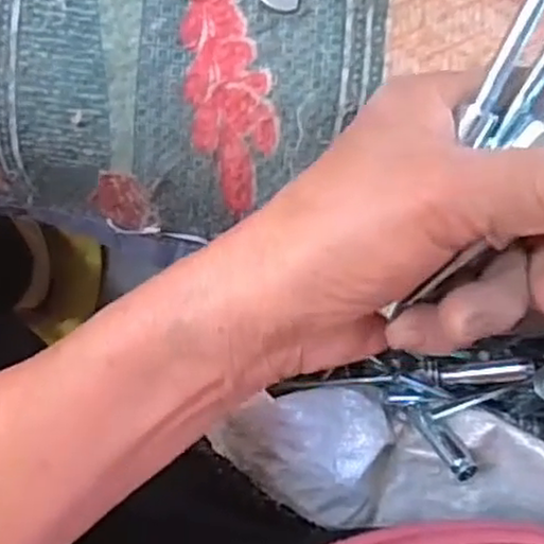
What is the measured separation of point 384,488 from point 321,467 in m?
0.076

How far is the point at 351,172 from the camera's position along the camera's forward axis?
206 mm

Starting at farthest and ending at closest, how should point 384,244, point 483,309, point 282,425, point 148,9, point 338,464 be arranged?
1. point 338,464
2. point 282,425
3. point 148,9
4. point 483,309
5. point 384,244

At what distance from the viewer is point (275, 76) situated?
0.248 meters

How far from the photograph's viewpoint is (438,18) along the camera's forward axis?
0.834 ft

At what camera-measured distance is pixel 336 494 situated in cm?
38.0

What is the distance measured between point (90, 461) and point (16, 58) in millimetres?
136

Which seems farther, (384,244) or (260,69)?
(260,69)

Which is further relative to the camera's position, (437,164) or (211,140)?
(211,140)

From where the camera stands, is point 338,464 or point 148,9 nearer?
point 148,9

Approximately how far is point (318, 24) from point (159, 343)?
0.406ft

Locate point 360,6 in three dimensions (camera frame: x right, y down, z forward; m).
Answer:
(0.031, -0.093, 0.252)

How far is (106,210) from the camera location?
0.936 feet

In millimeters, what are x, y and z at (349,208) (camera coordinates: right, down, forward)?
(21, -18, 203)

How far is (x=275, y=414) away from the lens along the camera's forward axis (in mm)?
334

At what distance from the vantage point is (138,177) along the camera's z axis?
260mm

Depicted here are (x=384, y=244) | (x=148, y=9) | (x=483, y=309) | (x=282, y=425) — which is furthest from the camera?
(x=282, y=425)

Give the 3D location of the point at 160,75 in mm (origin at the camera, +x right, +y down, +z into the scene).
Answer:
(-39, -68, 244)

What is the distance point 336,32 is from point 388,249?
9.2 centimetres

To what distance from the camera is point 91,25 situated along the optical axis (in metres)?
0.238

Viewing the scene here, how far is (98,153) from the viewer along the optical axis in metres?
0.254

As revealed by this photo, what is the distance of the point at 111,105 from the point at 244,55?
1.94 inches
